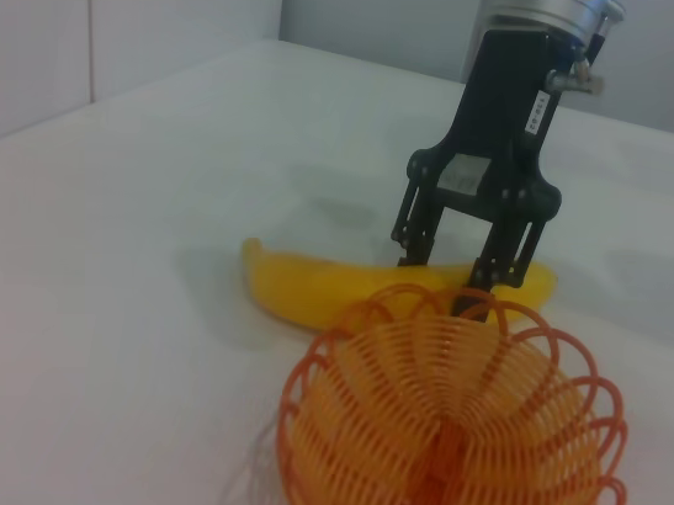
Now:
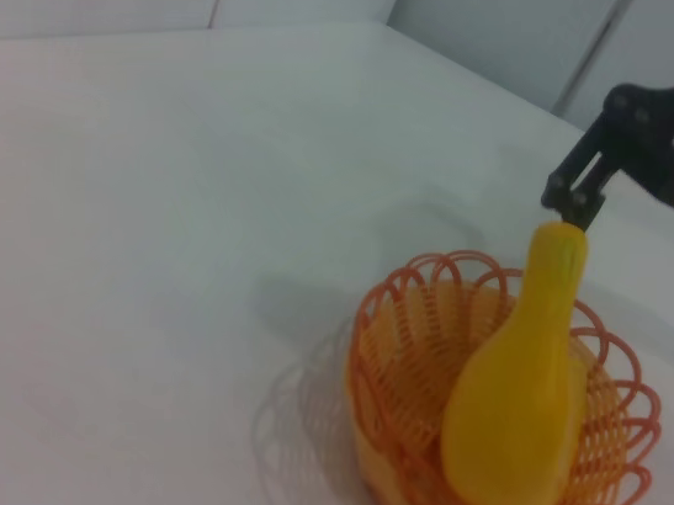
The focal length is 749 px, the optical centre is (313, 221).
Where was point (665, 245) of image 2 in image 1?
[602, 191]
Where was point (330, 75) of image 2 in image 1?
[229, 114]
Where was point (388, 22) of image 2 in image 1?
[278, 36]
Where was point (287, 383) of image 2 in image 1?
[237, 491]
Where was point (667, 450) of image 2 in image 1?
[648, 424]
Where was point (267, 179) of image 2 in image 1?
[180, 253]
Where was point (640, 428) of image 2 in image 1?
[607, 429]
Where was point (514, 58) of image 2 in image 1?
[411, 38]
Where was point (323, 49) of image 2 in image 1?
[216, 87]
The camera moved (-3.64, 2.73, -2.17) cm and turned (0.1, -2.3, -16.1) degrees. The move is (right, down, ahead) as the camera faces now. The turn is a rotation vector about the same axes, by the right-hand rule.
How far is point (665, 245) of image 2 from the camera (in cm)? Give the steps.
Match in image 1: (602, 191)
Lens distortion: small
With the camera's turn undone = (602, 191) rotated by (-0.1, 2.3, 16.1) degrees = (633, 279)
Disparity in y = 279 - 245 = 34 px
Pixels from centre = 279 - 221 = 58 px
Depth = (focal length · move down - pixels from centre · move ahead) / disparity = (749 · 2.73 - 58 · (-2.17)) / 34 = (2044.77 - (-125.86)) / 34 = 2170.63 / 34 = 63.8 cm
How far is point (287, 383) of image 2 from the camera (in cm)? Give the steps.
Match in image 1: (237, 491)
Lens distortion: small
With the camera's turn undone = (237, 491) rotated by (-0.1, 2.3, 16.1) degrees = (195, 464)
Disparity in x = 195 - 287 = -92 px
Pixels from centre = 195 - 313 = -118 px
Depth = (focal length · move right - pixels from centre · move ahead) / disparity = (749 · (-3.64) - (-118) · (-2.17)) / (-92) = (-2726.36 - 256.06) / (-92) = -2982.42 / (-92) = 32.4 cm
